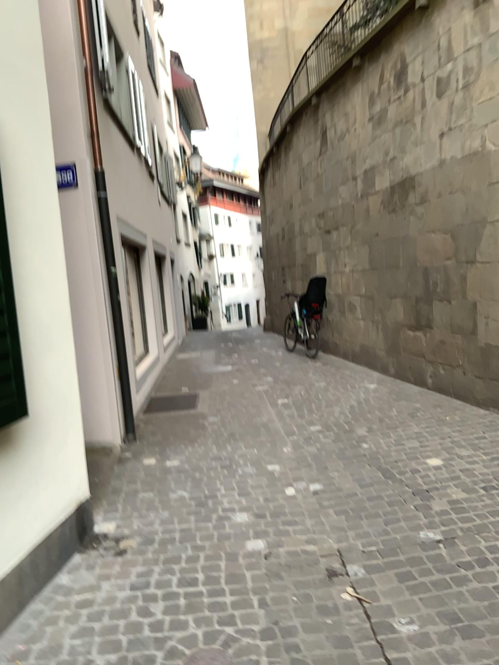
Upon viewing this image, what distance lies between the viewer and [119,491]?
3949 millimetres

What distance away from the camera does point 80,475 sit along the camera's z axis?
3.27m

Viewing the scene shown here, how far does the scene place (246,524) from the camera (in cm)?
333

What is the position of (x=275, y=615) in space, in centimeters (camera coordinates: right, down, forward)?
(11, 125, 245)

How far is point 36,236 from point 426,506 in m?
2.72

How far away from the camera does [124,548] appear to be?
3.11m

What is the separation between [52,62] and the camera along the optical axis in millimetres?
3211

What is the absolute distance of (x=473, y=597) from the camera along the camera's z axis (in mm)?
2467

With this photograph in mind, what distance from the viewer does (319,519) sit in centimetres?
336

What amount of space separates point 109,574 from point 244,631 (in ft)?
2.79

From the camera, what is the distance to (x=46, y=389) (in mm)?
2961

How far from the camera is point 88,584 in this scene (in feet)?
9.03

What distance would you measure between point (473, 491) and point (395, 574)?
1.08 meters

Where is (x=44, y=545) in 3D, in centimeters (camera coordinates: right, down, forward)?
(-104, 109, 282)

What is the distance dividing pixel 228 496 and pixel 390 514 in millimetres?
1070

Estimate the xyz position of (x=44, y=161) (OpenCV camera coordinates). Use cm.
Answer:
(-110, -90, 297)

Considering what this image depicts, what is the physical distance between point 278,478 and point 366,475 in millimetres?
632
